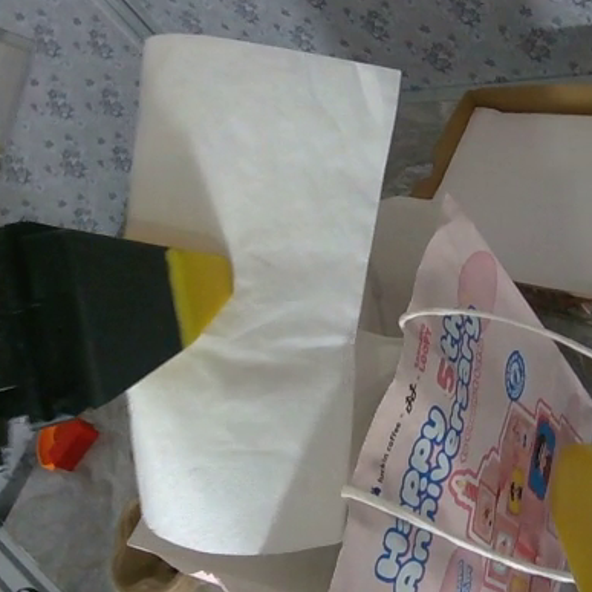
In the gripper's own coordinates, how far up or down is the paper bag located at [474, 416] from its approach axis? Down 130 mm.
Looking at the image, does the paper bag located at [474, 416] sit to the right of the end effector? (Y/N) Y.
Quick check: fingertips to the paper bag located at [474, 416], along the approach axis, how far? 166 mm.
